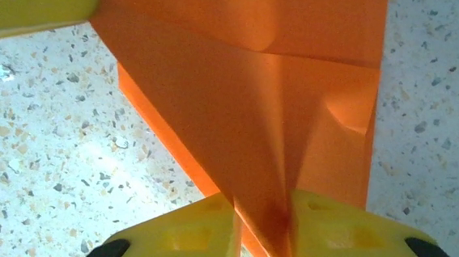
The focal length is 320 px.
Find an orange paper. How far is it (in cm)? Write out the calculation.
Pixel: (240, 17)
Edges: (121, 84), (377, 84)
Span in pixels = 377 - 121 = 256 px
Physical span ≈ 9.0 cm
Distance from the camera = focal length * physical span / span in pixels = 320 * 9.0 / 256 = 11.2 cm
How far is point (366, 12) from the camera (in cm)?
10.7
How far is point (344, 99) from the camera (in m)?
0.104
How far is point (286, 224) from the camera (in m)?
0.097
